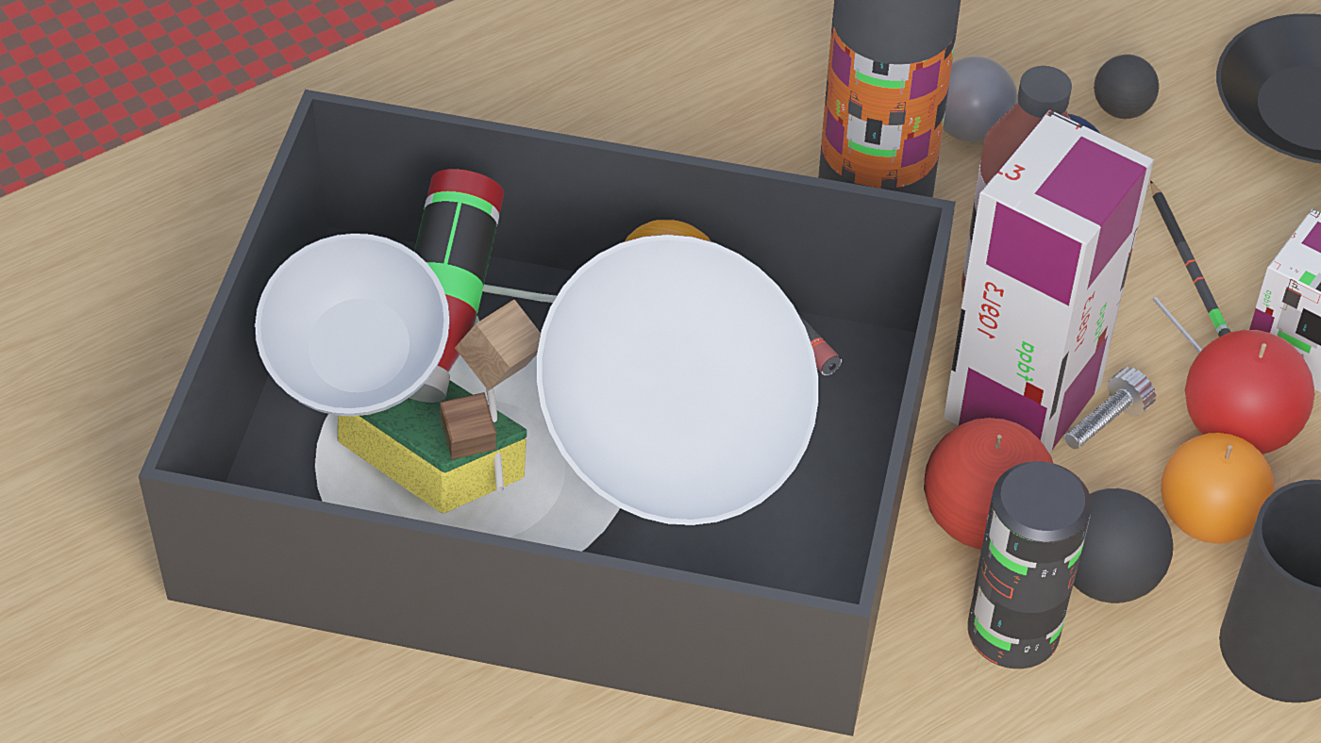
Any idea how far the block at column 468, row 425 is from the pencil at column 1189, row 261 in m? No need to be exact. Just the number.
0.5

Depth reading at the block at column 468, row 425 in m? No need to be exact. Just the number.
1.5

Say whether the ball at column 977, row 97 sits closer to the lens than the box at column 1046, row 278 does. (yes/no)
No

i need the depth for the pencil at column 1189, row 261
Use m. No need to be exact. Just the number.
1.7

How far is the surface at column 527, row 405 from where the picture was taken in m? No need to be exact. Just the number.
1.6

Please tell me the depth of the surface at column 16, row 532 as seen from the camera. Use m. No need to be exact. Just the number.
1.5

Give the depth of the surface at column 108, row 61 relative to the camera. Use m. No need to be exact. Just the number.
2.7

